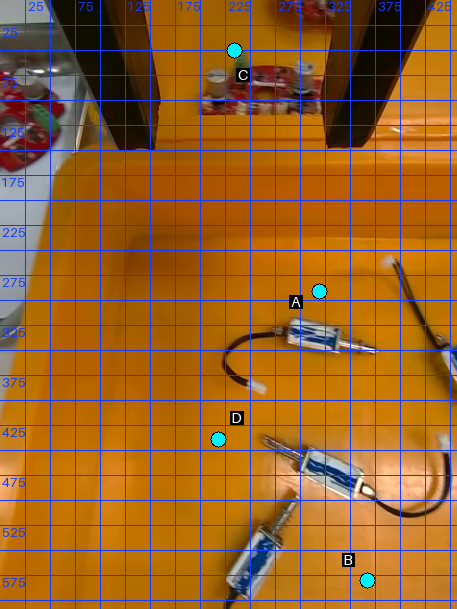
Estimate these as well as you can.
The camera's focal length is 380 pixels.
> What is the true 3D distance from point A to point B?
About 15.8 cm, straight-line.
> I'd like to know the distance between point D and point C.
approx 30.5 cm
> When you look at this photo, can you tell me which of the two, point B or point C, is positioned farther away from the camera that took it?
Point C is further.
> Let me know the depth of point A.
I'd say 23.7 cm.
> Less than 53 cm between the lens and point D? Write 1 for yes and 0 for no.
1
